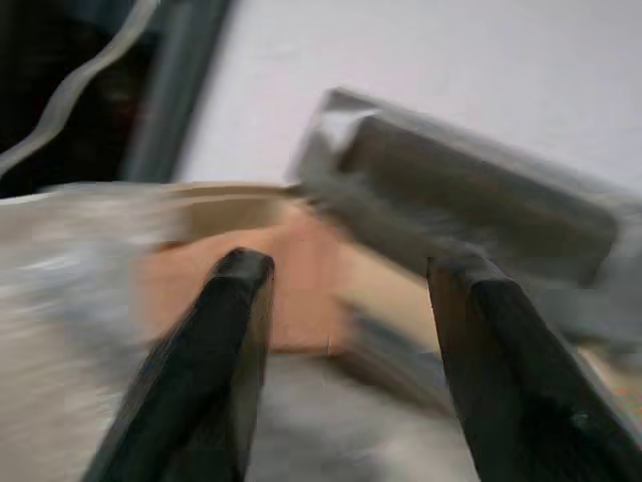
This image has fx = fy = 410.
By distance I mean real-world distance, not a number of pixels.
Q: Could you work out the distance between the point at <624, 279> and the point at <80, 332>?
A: 0.433 m
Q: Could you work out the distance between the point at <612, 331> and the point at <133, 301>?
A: 0.404 m
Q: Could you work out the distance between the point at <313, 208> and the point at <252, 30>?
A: 0.451 m
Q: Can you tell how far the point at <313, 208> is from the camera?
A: 0.512 m
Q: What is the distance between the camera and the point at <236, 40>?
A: 0.785 m
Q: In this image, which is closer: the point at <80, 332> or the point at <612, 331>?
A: the point at <80, 332>
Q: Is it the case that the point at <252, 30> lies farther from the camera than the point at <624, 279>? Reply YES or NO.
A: YES
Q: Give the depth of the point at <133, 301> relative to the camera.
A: 0.200 m
